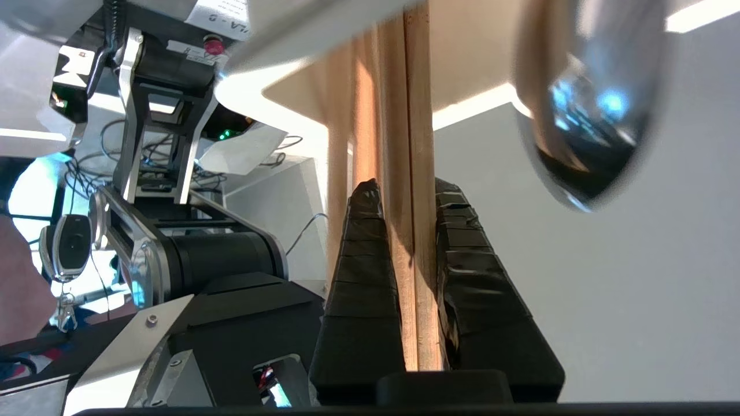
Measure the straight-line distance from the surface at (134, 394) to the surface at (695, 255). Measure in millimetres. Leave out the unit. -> 889
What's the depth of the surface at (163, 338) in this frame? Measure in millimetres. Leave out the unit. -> 357
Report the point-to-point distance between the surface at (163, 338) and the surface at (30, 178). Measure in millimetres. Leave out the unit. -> 1143
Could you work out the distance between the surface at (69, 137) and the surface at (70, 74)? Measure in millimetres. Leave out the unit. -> 130
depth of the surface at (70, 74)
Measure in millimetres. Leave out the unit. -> 585
